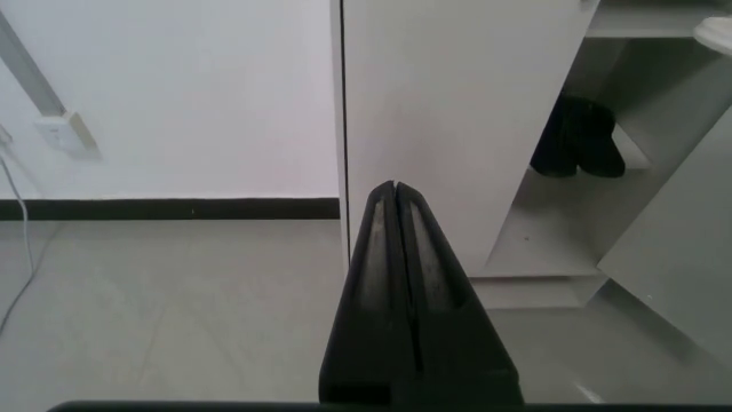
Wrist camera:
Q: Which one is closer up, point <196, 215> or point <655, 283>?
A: point <655, 283>
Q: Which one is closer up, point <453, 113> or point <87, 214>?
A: point <453, 113>
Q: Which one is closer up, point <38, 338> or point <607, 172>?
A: point <607, 172>
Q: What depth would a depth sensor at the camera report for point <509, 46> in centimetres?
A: about 40.5 cm
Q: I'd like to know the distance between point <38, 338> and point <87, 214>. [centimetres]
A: about 33.8 cm
